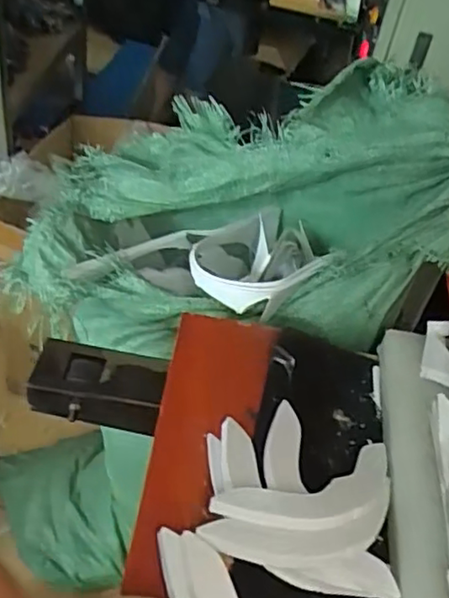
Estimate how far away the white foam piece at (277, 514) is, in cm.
52.6
